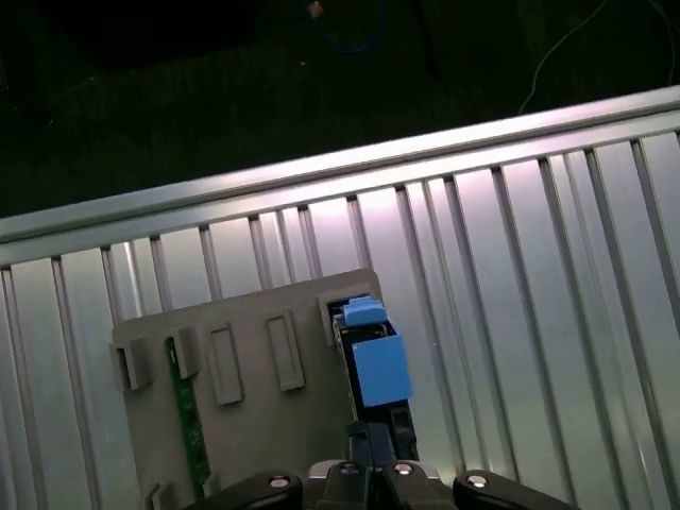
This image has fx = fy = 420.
1. distance camera the surface at column 616, row 268
13.2 inches.
2. What's the distance from my viewpoint to the surface at column 100, row 277?
12.8 inches.
3. At what distance from the camera does the surface at column 548, row 56 appear?
47.0 inches.
4. The surface at column 173, row 230 is how far from the camera?
13.0 inches.
5. How far is the surface at column 616, row 268 to the surface at column 173, row 230?
14.0 inches.
6. what is distance of the surface at column 47, row 466 to the camera
12.4 inches.
7. Work out how far the surface at column 194, row 126 is from the camera's viewpoint.
45.3 inches.
